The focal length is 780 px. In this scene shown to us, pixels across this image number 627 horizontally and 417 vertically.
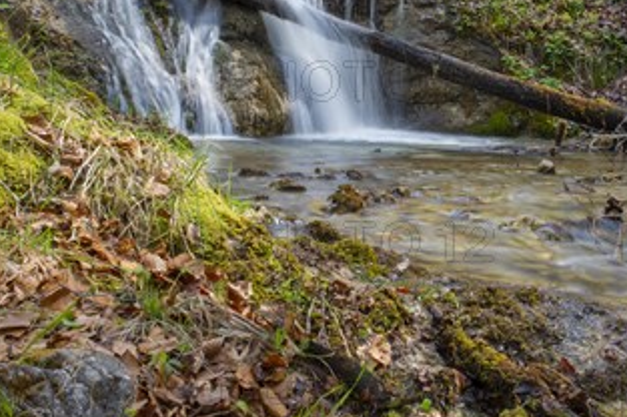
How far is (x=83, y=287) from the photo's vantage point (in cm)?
282

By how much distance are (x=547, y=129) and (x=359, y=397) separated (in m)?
8.62

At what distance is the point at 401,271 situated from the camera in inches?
143

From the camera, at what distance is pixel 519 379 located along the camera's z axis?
2.59 metres

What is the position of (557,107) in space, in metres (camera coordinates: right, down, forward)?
(2.62, -1.08, 8.05)

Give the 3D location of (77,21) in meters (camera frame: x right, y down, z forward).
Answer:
(-2.72, -2.19, 9.33)

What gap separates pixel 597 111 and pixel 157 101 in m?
5.06

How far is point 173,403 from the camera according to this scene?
7.75 feet

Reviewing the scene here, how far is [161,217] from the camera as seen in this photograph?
3.36 meters

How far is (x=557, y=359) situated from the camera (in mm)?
2838

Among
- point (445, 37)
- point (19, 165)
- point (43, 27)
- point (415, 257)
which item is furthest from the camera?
point (445, 37)

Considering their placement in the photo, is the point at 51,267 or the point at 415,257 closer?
the point at 51,267

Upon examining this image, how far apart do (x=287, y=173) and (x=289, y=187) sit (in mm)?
928

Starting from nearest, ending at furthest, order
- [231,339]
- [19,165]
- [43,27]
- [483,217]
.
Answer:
[231,339] → [19,165] → [483,217] → [43,27]

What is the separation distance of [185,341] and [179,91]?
24.6 feet

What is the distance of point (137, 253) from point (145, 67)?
6.79 metres

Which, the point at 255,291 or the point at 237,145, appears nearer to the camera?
the point at 255,291

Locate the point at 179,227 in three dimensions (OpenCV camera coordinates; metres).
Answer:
(-0.54, 0.07, 3.31)

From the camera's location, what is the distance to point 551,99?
8.01 meters

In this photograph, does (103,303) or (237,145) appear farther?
(237,145)

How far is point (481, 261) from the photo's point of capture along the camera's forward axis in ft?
13.6

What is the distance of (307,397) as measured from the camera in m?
2.49

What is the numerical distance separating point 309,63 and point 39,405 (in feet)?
30.1
